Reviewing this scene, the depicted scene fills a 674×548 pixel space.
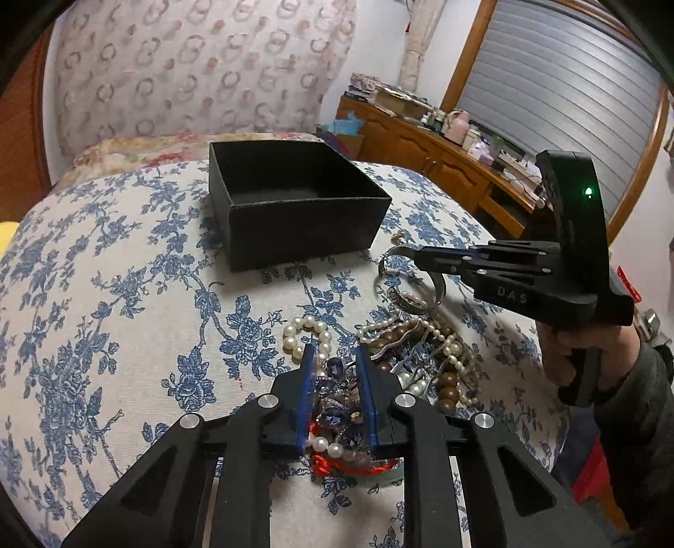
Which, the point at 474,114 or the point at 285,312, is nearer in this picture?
the point at 285,312

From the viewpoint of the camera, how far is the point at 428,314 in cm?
20.5

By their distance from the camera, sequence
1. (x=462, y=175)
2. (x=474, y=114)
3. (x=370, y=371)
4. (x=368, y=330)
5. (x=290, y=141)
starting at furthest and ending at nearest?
(x=474, y=114), (x=462, y=175), (x=290, y=141), (x=368, y=330), (x=370, y=371)

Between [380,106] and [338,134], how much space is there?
38.7 centimetres

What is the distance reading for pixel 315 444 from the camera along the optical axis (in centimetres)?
10.5

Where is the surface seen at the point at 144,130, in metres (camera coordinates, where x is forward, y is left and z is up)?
(1.225, 1.396, 1.134)

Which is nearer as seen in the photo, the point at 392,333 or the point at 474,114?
the point at 392,333

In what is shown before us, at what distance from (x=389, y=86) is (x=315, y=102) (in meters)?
0.630

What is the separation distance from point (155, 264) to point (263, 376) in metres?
0.121

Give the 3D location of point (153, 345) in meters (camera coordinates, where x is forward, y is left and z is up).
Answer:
(0.123, 0.109, -0.035)

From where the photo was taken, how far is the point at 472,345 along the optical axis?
0.194 m

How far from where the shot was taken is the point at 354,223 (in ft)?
0.655

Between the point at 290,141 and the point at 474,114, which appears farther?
the point at 474,114

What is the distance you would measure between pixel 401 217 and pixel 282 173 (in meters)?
0.150

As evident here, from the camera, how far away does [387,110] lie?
1.498 meters

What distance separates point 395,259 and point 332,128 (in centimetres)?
179.9

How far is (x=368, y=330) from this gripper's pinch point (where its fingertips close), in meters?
0.052

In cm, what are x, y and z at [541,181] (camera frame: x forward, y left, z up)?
(109.2, -122.2, 63.2)

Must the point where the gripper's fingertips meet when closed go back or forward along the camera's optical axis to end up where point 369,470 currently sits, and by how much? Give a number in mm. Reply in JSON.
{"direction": "back", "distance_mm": 29}

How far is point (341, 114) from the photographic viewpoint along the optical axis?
1.882m

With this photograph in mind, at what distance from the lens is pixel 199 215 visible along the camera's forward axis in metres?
0.209

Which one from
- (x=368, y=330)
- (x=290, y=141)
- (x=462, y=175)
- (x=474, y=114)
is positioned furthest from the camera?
(x=474, y=114)

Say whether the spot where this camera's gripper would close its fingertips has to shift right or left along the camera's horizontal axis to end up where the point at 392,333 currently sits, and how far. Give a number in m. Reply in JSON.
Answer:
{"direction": "right", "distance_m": 0.037}

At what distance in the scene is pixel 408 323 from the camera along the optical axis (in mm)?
176

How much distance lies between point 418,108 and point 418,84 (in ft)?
1.519

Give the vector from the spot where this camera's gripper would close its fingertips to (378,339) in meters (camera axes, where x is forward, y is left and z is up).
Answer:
(0.031, -0.027, 0.002)

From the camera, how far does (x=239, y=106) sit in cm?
151.5
